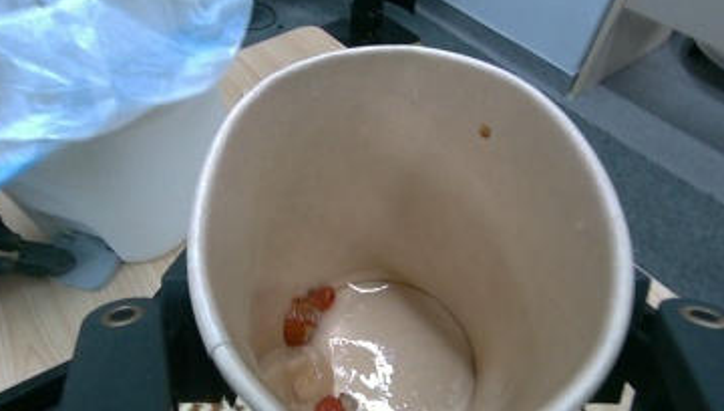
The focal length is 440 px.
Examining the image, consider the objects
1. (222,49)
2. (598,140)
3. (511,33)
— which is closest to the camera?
(222,49)

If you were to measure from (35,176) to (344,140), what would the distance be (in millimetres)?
281

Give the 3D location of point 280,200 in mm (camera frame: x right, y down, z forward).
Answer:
(-21, -1, 111)

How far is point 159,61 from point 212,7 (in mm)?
61

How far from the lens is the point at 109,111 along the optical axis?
0.778 ft

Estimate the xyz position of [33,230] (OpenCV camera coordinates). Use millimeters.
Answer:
(-320, 25, 411)

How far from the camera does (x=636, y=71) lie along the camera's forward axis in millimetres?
1644

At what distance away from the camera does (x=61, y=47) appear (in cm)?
21.4

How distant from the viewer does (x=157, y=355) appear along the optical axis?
0.189ft

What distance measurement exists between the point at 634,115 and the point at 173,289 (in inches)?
68.14

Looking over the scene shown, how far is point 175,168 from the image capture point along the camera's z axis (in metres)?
0.35

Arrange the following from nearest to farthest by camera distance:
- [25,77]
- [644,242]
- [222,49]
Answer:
1. [25,77]
2. [222,49]
3. [644,242]

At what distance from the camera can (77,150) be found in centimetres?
28.1

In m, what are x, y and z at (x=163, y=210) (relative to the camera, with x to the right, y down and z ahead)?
(-0.170, 0.004, 0.367)

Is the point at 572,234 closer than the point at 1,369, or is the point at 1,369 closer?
the point at 572,234

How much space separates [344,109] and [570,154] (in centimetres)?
5.1

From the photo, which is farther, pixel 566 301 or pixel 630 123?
pixel 630 123

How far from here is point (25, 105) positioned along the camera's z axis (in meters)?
0.22

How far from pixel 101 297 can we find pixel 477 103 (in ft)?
1.27

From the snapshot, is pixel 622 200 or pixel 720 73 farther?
pixel 720 73

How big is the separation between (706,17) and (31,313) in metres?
1.52

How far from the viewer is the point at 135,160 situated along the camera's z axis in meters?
0.32

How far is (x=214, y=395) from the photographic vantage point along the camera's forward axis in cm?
7.5
